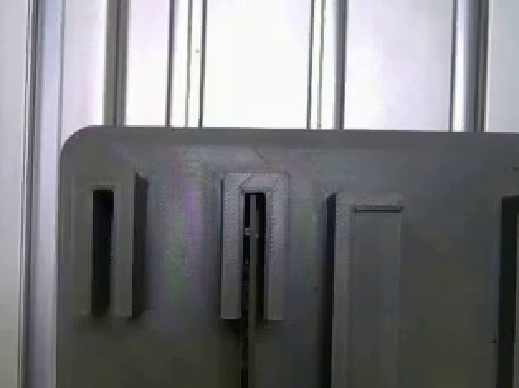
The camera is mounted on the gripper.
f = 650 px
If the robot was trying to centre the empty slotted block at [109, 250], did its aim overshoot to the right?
Yes
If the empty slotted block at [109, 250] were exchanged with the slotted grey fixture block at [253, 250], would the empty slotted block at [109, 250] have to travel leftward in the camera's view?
No
